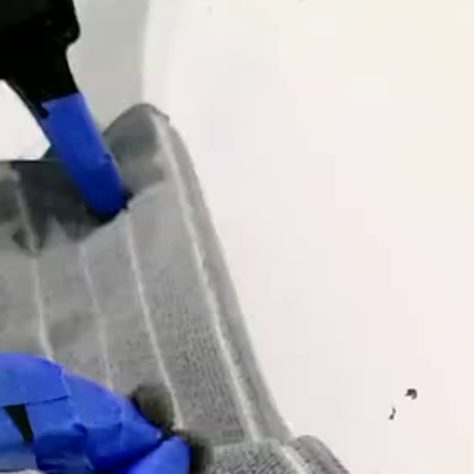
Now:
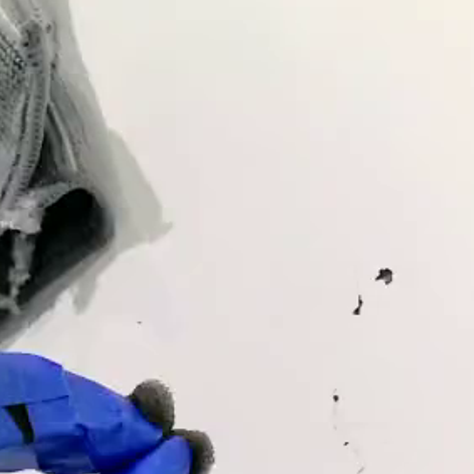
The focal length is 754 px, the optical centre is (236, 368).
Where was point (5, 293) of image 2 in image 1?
hidden
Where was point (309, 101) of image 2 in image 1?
[346, 251]
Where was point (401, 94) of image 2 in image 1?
[416, 254]
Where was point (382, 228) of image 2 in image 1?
[405, 352]
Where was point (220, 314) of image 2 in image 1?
[282, 407]
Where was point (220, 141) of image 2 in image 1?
[277, 275]
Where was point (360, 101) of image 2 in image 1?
[386, 256]
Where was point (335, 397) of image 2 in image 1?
[373, 473]
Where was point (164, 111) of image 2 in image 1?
[230, 246]
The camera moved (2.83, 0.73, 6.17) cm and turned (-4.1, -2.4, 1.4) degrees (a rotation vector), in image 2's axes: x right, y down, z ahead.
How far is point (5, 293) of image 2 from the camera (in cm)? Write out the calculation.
In image 1: hidden, so can't triangulate
Depth: about 21.2 cm
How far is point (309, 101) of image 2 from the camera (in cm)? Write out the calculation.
In image 1: (346, 251)
Lens distortion: small
Corrected for the turn = (346, 251) rotated by (4.1, 2.4, -1.4) degrees = (377, 191)
Disparity in y = 191 - 101 = 90 px
Pixels from centre = 191 - 368 = -177 px
Depth = (focal length * move down - pixels from centre * move ahead) / disparity = (754 * 0.73 - (-177) * 6.17) / 90 = (550.42 - (-1092.09)) / 90 = 1642.51 / 90 = 18.3 cm
